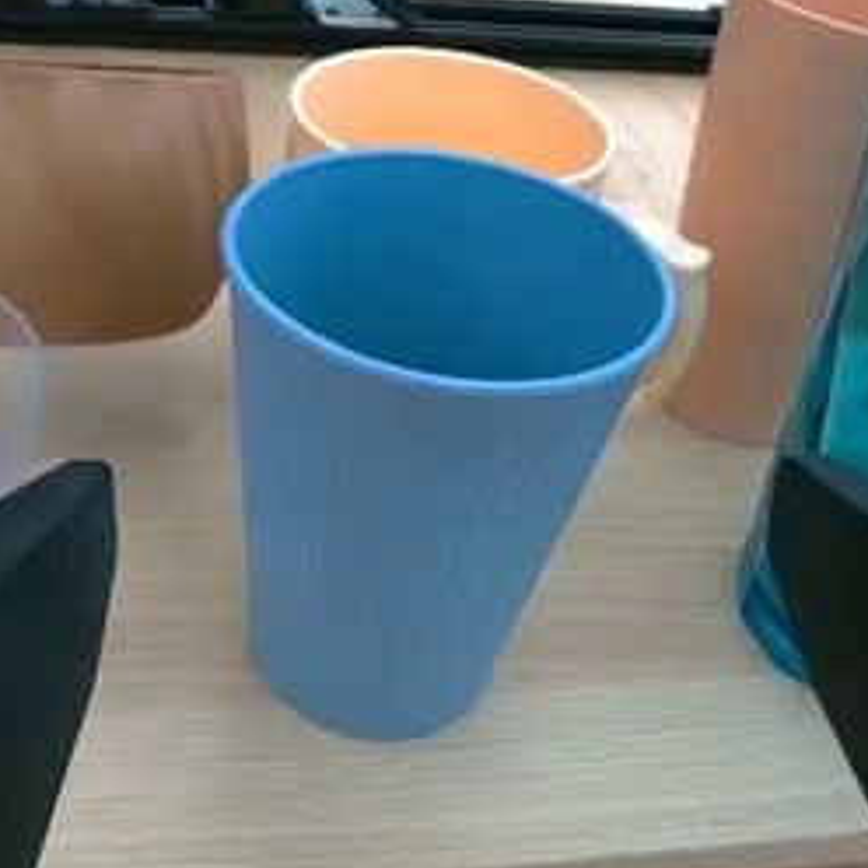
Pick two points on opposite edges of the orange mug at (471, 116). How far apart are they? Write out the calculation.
True size ≈ 8.6 cm
Endpoints: (291, 95), (614, 133)
Size in pixels = sqrt((614 - 291)^2 + (133 - 95)^2) = 325 px
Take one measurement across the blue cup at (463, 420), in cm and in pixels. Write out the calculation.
True size ≈ 11.7 cm
Endpoints: (463, 159), (463, 712)
Size in pixels = 712 - 159 = 553 px
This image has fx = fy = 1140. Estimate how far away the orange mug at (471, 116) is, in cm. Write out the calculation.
Distance = focal length * true size / size in pixels = 1140 * 8.6 / 325 = 30.2 cm
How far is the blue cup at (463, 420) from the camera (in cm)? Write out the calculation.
Distance = focal length * true size / size in pixels = 1140 * 11.7 / 553 = 24.1 cm
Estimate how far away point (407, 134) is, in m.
0.335
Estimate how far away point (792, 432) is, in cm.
25.9
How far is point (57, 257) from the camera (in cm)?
26.5
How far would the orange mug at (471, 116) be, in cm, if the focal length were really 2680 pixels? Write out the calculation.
Distance = focal length * true size / size in pixels = 2680 * 8.6 / 325 = 70.9 cm
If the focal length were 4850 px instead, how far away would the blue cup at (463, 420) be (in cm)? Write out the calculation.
Distance = focal length * true size / size in pixels = 4850 * 11.7 / 553 = 102.6 cm
